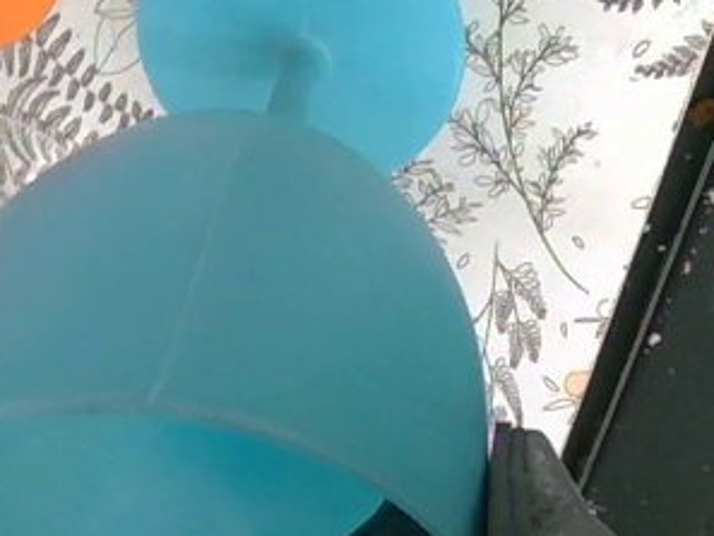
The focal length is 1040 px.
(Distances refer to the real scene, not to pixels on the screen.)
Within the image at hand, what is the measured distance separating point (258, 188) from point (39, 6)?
0.609 feet

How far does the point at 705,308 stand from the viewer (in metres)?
0.282

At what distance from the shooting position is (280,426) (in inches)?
3.74

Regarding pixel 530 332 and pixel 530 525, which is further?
pixel 530 332

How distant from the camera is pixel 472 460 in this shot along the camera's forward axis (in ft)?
0.370

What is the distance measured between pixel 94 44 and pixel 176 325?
203 mm

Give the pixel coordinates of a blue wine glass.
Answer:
(183, 335)

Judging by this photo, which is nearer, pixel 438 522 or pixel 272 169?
pixel 438 522

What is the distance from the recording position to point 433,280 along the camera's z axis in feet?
0.426

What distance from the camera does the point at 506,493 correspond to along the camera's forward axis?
0.112m

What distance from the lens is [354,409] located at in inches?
4.01

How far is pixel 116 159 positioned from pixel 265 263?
0.092ft

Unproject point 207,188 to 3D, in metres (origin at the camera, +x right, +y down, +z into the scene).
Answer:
(-0.016, -0.009, 0.122)

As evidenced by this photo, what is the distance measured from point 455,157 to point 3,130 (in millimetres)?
130

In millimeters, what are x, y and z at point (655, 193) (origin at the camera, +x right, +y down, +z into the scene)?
(80, -20, 269)

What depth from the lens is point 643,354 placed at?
296 mm

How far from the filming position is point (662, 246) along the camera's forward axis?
0.276m

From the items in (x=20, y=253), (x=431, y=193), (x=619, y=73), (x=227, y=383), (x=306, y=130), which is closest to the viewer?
(x=227, y=383)
